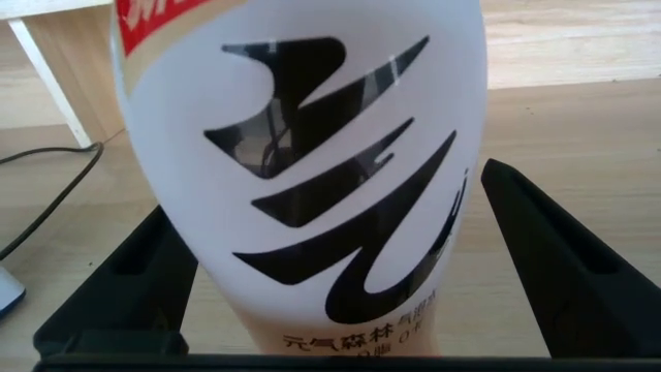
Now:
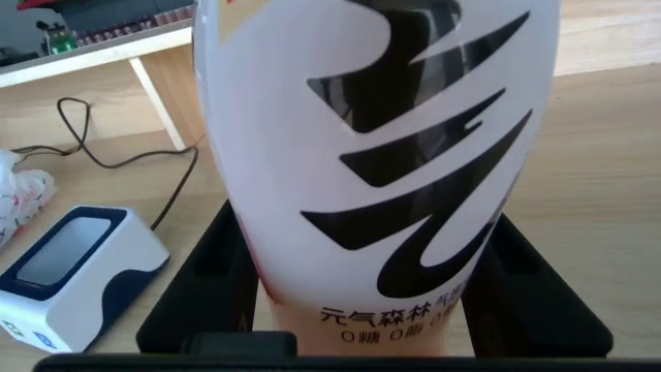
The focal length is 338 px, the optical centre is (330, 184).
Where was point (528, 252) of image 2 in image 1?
on the gripper
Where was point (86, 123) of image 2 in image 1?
out of view
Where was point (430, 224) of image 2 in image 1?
on the gripper
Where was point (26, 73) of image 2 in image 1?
out of view
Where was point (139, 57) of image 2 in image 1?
[23, 20]
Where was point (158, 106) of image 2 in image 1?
[52, 89]
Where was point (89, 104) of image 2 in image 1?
out of view
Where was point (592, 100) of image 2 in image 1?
[560, 114]
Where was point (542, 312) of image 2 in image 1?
on the gripper
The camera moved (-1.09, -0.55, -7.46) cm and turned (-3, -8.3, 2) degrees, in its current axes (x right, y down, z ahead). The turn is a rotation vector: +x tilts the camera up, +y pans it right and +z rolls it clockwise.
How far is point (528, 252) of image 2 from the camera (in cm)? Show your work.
In image 1: it moves with the camera, so can't triangulate
Depth ≈ 8.5 cm
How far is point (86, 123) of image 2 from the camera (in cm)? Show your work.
In image 1: out of view, so can't triangulate
Depth ≈ 66.0 cm
